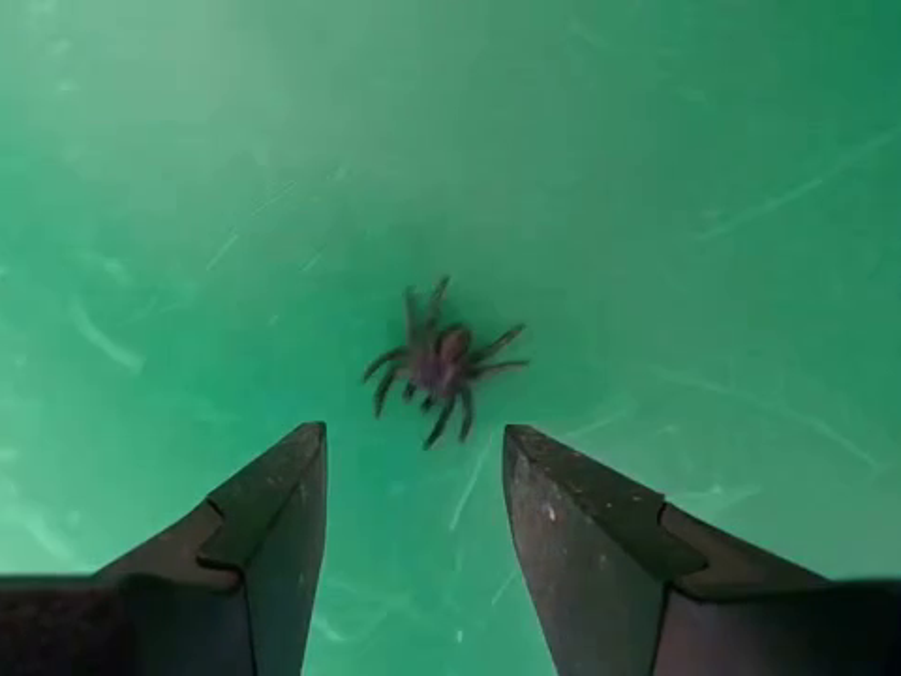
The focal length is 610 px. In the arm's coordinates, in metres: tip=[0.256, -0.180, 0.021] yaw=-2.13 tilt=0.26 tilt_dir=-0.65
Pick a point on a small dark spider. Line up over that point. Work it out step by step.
Small dark spider: at (442, 363)
Going straight down, the gripper lands at: (405, 421)
Gap right in the picture ≈ 0.008 m
Gap up in the picture ≈ 0.013 m
Picture right, in the arm's axes = (cos(yaw), sin(yaw)) = (cos(-2.13), sin(-2.13)) = (-0.531, -0.848)
Picture up, in the arm's axes = (-sin(yaw), cos(yaw)) = (0.848, -0.531)
Move = gap right × picture right + gap up × picture up = 0.008 × (-0.531, -0.848) + 0.013 × (0.848, -0.531) = (0.007, -0.014) m
Target = tip + move = (0.256, -0.180) + (0.007, -0.014) = (0.263, -0.194) m
Distance to move = √(0.007² + (-0.014)²) = 0.016 m
Lined up before moving (within 0.02 m)? 0.016 < 0.02, so yes
